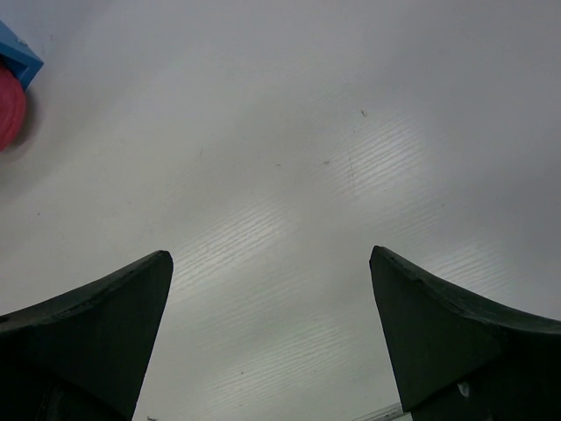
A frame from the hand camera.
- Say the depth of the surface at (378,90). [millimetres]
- around 310 mm
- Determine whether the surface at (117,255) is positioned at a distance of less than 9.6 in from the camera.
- no
